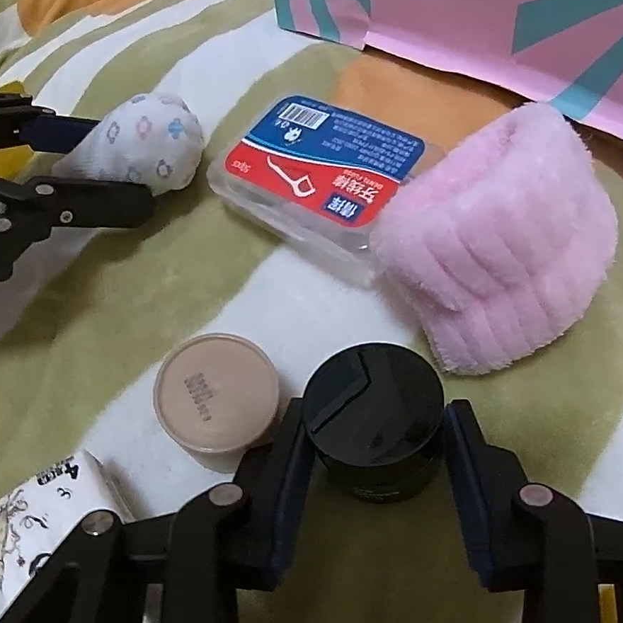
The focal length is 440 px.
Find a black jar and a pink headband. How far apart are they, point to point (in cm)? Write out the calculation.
Black jar: pixel (374, 425), depth ≈ 9.4 cm
Pink headband: pixel (500, 259), depth ≈ 9.9 cm
Gap across the image ≈ 4.8 cm
Depth gap = 9.9 - 9.4 = 0.5 cm
Straight-line distance = √(gap across the image² + depth gap²) = √(4.8² + 0.5²) = 4.8 cm
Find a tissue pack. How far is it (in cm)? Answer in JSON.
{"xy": [47, 517], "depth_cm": 7.7}
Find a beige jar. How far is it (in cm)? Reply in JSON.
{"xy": [219, 397], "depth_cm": 10.5}
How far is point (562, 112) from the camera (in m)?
0.159
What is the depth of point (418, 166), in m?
0.137
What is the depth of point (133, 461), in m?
0.112
